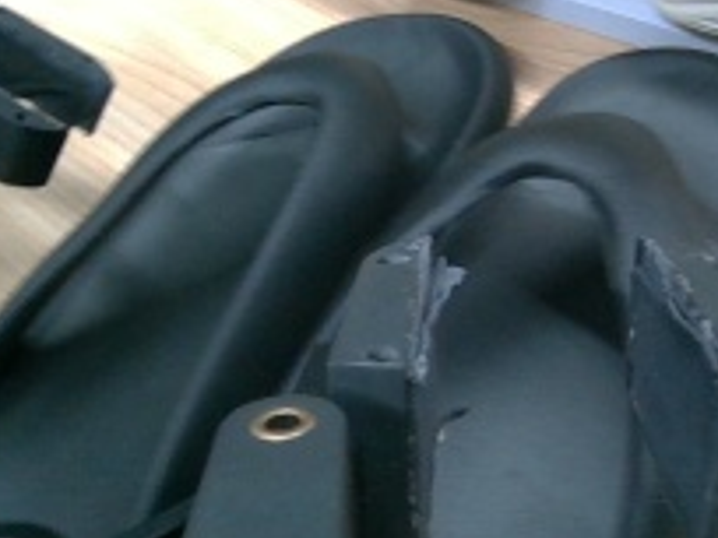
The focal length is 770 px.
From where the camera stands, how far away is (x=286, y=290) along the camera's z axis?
0.647 ft

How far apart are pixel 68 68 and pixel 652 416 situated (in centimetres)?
21.4

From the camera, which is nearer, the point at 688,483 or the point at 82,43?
the point at 688,483

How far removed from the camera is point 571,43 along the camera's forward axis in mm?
271

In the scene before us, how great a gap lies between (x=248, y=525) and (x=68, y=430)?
0.566ft

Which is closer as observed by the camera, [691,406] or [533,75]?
[691,406]

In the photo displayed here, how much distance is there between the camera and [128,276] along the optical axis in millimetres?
241

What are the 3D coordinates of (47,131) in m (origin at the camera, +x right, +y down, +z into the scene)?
(-0.083, -0.038, 0.223)

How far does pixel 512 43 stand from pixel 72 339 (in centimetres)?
18.1

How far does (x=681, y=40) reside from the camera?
244 mm

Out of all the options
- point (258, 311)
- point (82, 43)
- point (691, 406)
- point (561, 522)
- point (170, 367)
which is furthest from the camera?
point (82, 43)

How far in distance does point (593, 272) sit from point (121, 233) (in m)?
0.145

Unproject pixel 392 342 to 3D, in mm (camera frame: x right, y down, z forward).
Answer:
(4, 8, 79)

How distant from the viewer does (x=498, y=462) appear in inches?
6.88

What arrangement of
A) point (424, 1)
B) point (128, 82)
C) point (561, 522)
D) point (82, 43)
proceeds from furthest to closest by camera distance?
point (82, 43) → point (128, 82) → point (424, 1) → point (561, 522)

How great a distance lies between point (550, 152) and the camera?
6.98 inches

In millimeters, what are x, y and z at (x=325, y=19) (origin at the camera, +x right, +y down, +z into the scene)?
(-13, -106, 328)

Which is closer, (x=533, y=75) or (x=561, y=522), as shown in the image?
(x=561, y=522)

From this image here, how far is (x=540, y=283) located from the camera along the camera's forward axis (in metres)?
0.197

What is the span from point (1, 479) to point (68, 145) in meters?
0.162

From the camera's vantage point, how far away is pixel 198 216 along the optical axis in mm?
242

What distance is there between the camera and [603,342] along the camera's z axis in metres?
0.182
